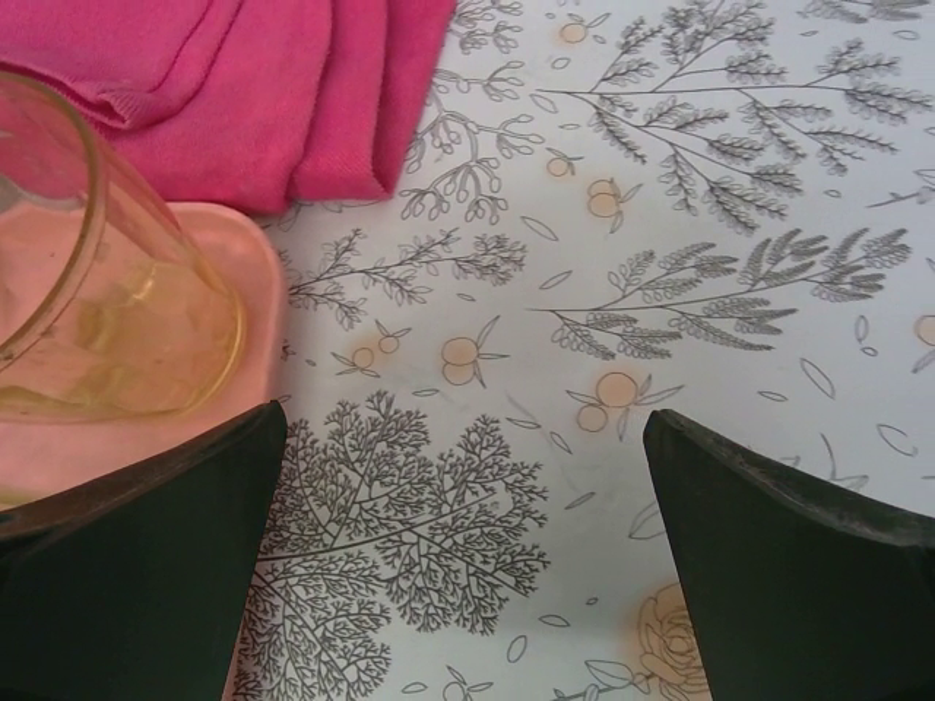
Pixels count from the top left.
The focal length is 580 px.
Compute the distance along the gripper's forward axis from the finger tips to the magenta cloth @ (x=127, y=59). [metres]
0.127
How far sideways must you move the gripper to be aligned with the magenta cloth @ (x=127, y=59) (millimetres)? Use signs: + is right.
-121
